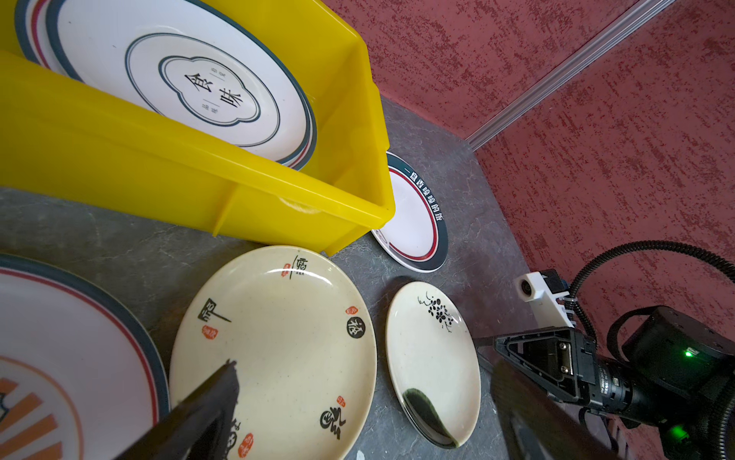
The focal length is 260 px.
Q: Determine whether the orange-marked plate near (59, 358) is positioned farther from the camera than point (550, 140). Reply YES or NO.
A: NO
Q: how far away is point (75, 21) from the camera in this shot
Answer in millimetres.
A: About 179 millimetres
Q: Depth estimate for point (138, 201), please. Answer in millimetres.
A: About 161 millimetres
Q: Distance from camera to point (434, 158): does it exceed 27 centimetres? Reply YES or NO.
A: YES
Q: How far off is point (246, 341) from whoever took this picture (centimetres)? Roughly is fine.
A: About 18 centimetres
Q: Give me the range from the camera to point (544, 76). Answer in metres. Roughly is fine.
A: About 0.67 metres
